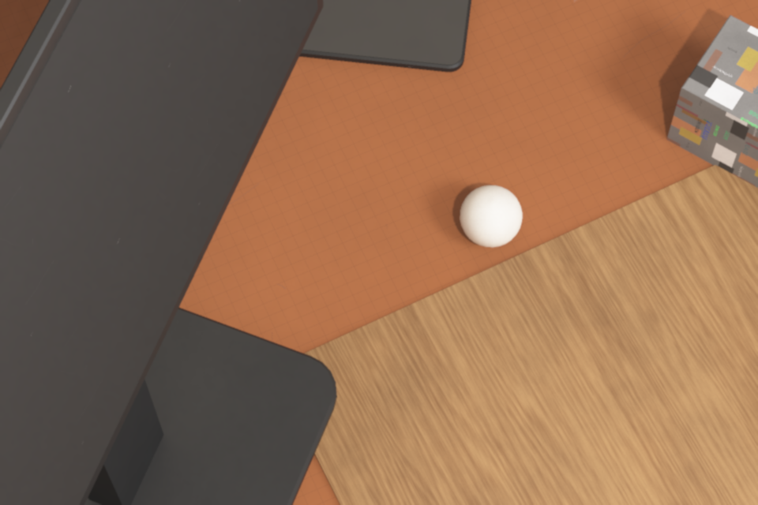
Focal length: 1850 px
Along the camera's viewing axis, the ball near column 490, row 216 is 118 centimeters out.
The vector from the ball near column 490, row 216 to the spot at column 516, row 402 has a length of 12 centimeters.
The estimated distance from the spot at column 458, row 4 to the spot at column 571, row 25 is 8 centimeters.
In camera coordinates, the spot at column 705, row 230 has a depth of 121 centimeters.
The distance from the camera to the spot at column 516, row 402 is 116 centimeters.
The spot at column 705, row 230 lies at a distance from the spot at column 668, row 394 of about 12 centimeters.
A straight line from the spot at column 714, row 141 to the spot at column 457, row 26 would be 20 centimeters long.
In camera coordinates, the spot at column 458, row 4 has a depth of 128 centimeters.
